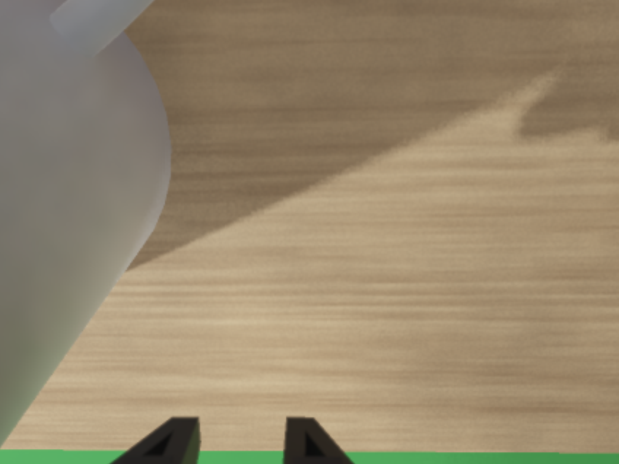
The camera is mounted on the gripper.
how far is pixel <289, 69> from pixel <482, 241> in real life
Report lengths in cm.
Around 6.2 centimetres, point to point.

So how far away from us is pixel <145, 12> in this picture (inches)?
About 5.3 inches from the camera.

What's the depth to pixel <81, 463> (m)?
Approximately 0.182 metres.

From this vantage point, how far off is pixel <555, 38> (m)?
Somewhere near 0.133 metres.

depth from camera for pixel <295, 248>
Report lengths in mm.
Around 154 millimetres.

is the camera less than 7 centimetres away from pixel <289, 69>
nope

